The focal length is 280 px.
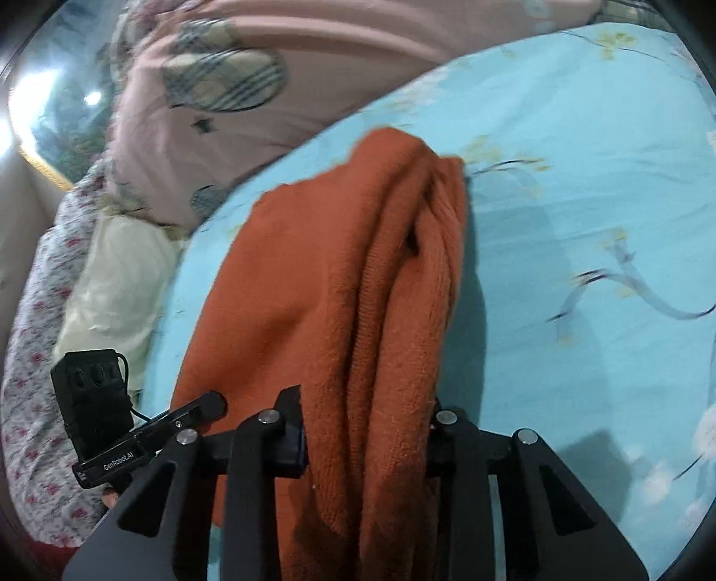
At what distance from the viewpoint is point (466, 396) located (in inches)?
4.63

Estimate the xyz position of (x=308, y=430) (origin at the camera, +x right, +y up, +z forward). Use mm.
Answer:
(-14, -41, 74)

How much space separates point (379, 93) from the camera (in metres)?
0.27

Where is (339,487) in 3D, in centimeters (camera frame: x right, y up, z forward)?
(-0.5, -5.9, 6.8)

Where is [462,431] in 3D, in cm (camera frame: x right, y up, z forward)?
(3.2, -4.1, 7.0)

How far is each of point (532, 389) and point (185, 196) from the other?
642mm

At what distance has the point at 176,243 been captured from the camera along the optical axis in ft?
2.06

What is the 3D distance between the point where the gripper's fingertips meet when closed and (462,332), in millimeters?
56

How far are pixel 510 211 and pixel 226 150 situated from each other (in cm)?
42.7

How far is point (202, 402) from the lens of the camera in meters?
0.14

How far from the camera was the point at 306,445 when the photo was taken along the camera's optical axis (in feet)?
0.24

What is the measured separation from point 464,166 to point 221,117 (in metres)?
0.35

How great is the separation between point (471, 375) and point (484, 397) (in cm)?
1.3

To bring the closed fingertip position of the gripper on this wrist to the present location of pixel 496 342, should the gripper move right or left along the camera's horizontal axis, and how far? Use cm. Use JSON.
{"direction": "right", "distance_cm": 6.7}

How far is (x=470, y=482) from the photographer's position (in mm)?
51

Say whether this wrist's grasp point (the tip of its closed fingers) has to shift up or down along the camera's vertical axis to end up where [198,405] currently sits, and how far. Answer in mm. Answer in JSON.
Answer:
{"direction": "down", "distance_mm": 31}

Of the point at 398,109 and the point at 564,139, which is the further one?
the point at 398,109

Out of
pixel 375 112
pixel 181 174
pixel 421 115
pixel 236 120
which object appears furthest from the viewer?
pixel 181 174

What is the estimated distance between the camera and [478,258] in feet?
0.46

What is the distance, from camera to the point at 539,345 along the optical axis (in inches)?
4.08

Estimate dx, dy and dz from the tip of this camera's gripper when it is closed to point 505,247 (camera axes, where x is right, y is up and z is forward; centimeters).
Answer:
(8.0, 6.2, 0.2)

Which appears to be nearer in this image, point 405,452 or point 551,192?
point 405,452

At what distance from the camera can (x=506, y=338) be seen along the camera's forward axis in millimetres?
117

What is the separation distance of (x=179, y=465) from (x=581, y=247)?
0.592 ft

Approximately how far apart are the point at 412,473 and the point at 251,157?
46.0 cm

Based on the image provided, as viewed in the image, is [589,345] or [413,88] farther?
[413,88]

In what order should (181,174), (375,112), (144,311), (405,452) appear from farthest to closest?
(144,311) > (181,174) > (375,112) > (405,452)
